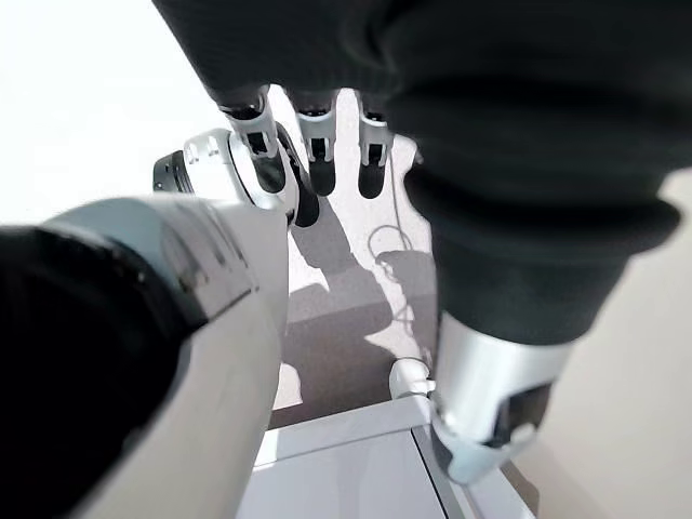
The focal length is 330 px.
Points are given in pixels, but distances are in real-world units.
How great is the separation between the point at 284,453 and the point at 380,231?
471 mm

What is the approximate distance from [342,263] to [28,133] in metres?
0.60

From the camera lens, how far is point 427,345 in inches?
30.31

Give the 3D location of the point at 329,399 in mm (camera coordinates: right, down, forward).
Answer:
(-22, 277, 801)

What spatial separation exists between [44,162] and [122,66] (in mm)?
219

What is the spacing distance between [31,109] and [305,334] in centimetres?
63.3

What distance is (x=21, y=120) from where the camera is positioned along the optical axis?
57.3cm

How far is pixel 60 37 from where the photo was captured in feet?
1.79

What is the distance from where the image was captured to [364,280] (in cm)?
73.3

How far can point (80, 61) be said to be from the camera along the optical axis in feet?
1.83

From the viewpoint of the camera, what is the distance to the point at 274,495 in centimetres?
52.3

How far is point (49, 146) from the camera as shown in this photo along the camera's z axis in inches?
23.18

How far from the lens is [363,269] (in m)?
0.73

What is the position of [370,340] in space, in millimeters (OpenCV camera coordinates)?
(74, 128, 767)

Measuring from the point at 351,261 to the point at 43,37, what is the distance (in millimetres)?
638

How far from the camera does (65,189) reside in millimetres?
611

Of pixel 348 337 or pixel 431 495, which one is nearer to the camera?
pixel 431 495

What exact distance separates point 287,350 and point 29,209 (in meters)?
0.55

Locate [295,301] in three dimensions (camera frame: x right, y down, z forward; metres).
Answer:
(-0.096, 0.036, 0.743)

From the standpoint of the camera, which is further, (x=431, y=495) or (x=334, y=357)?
(x=334, y=357)
